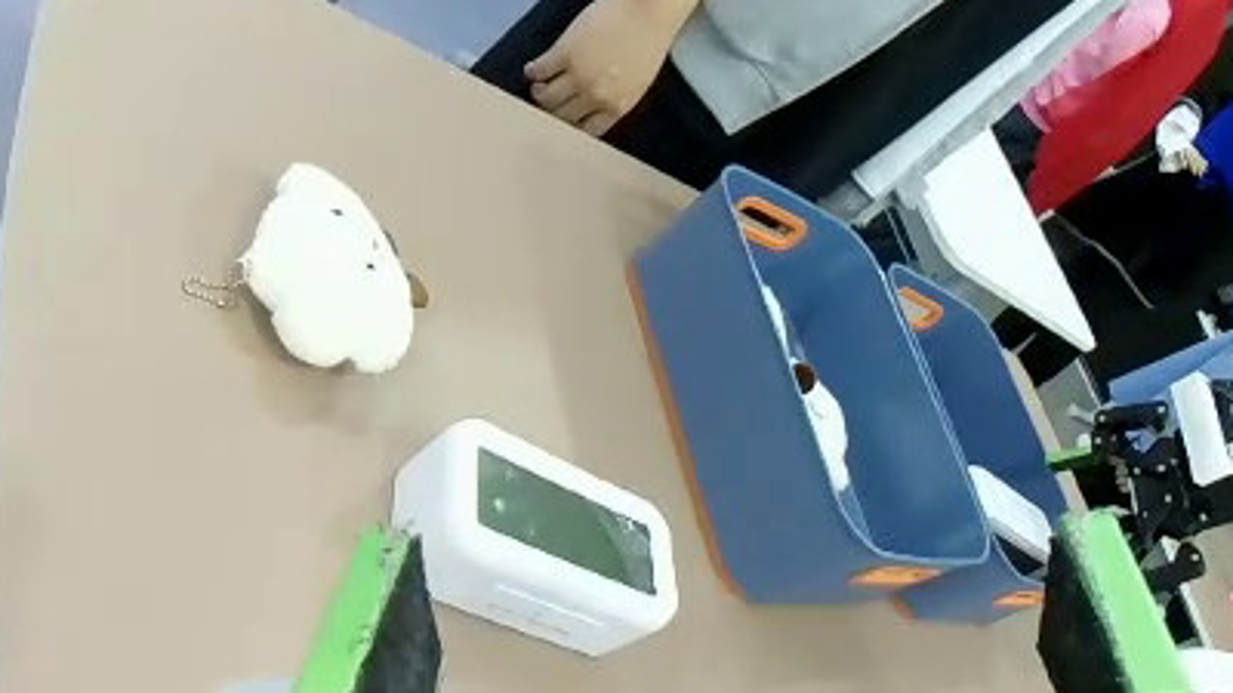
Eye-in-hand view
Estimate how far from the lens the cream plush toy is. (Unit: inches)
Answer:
Approximately 18.3 inches.
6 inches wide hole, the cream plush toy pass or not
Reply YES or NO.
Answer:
YES
